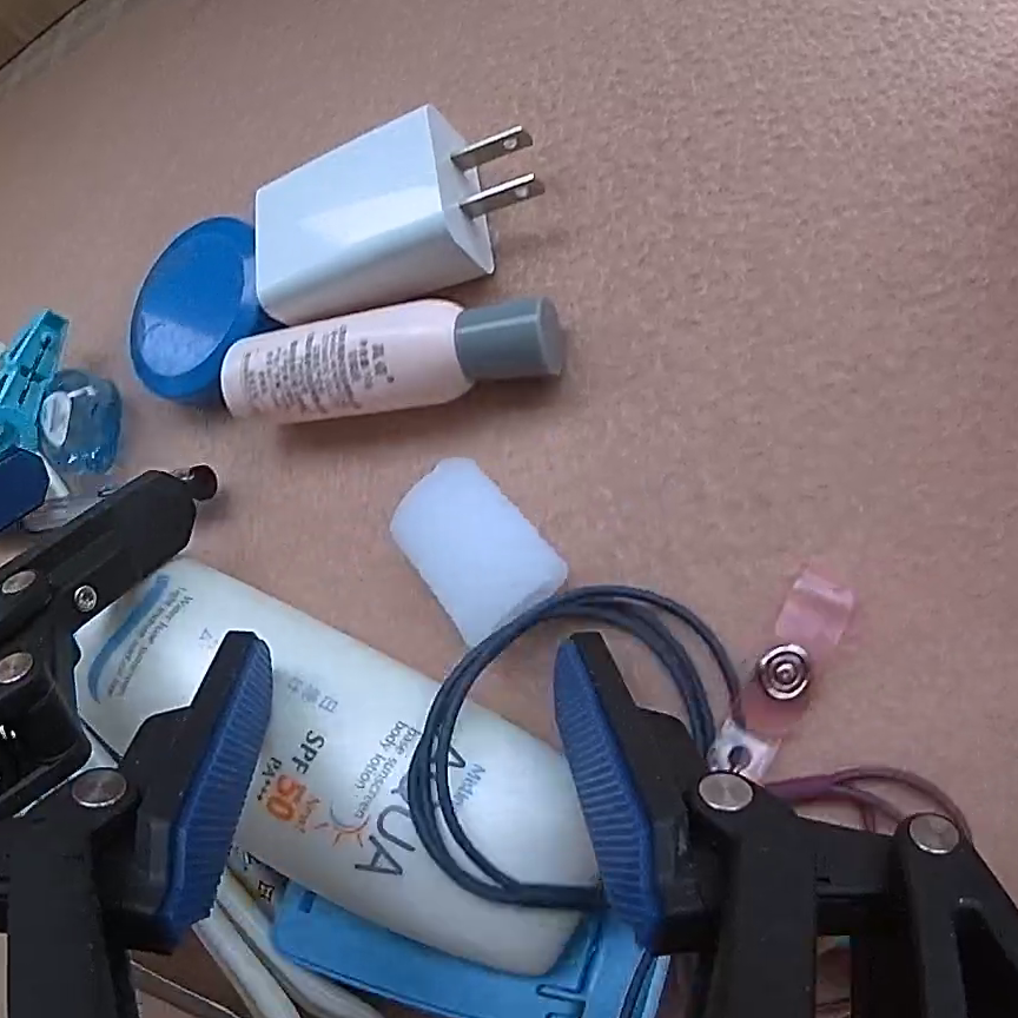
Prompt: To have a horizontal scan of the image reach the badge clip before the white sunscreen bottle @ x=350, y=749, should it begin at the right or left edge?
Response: Right

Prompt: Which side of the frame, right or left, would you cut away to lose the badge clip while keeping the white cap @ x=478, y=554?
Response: Right

